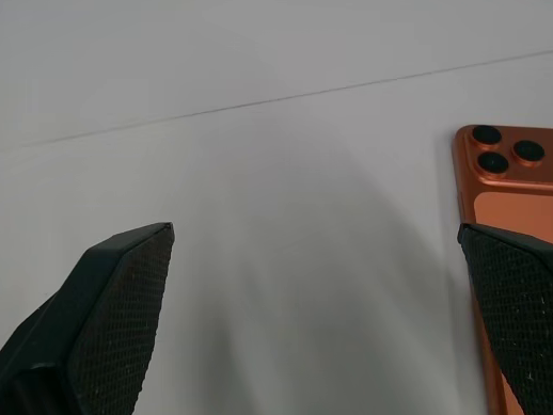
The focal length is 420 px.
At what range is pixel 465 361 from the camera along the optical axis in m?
0.16

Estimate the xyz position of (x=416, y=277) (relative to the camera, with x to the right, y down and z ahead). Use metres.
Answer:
(0.061, 0.031, 0.182)

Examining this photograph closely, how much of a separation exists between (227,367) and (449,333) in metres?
0.09

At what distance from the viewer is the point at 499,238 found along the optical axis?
8.7cm

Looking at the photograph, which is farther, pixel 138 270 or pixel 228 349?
pixel 228 349

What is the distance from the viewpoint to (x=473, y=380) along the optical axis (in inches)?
6.05

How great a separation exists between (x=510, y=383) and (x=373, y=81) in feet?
0.72

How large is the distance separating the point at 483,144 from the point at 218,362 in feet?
0.51

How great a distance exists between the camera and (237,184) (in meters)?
0.22

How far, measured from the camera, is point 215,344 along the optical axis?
169 mm

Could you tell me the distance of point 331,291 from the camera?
0.593ft

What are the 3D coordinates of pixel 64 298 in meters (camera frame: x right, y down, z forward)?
(-0.032, 0.014, 0.064)

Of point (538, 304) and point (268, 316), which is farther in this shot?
point (268, 316)

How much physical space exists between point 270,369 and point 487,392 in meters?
0.08

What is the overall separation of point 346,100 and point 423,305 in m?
0.14

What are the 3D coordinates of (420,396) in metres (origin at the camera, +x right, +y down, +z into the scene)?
(0.052, 0.068, 0.152)

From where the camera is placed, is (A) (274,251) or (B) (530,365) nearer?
(B) (530,365)

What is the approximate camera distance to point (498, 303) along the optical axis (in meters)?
0.09

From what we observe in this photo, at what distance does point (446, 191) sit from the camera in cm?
21.1

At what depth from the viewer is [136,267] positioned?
0.08 m

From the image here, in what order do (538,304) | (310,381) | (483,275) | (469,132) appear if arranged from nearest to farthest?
(538,304) < (483,275) < (310,381) < (469,132)

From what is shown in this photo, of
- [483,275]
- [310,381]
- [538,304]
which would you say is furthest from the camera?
[310,381]

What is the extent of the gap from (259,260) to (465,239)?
10.6 centimetres
